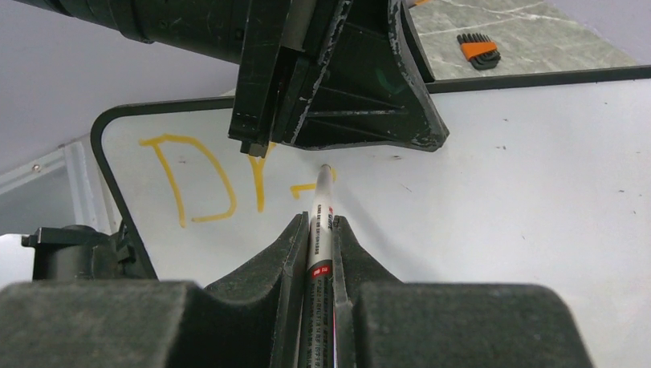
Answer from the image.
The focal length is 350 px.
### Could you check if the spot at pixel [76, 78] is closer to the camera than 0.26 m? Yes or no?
no

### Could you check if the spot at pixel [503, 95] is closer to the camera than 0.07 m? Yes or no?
no

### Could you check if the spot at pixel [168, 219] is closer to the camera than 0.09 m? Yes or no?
no

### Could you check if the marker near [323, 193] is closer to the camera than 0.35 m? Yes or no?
yes

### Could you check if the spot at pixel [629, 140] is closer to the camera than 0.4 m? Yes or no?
yes

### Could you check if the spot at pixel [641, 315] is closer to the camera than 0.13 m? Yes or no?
no

